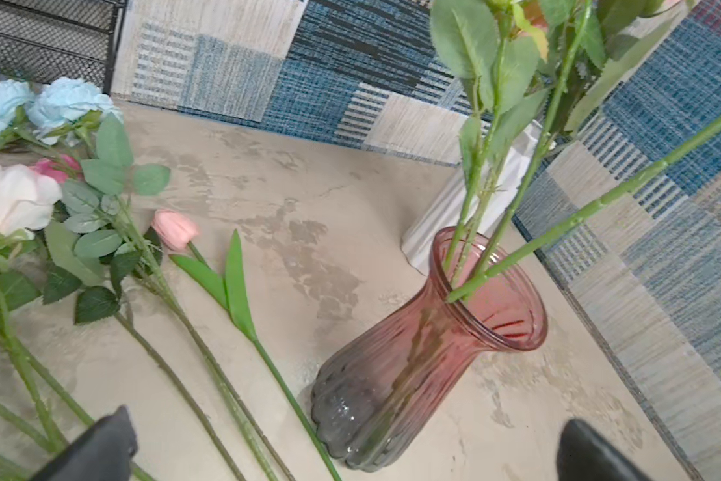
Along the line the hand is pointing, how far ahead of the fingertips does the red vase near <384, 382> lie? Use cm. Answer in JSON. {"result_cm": 18.9}
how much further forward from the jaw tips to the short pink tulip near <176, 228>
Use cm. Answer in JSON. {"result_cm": 32.2}
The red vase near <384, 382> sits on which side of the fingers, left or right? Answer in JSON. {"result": "right"}
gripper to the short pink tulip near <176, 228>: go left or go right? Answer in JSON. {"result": "left"}
